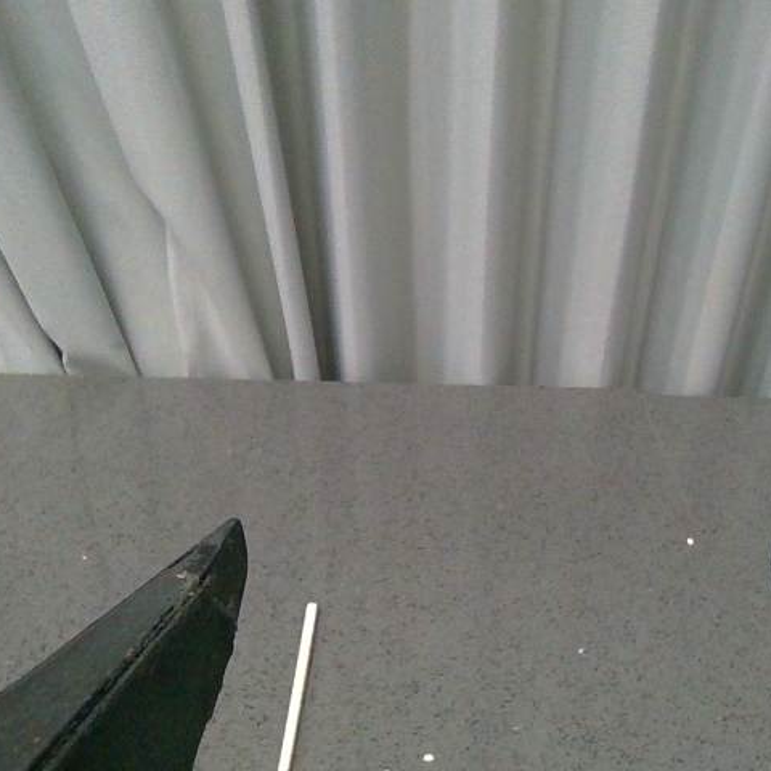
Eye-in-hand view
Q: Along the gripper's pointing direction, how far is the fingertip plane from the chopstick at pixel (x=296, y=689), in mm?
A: 167 mm
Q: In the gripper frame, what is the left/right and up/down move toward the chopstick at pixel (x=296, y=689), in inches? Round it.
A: left by 4 in; down by 11 in
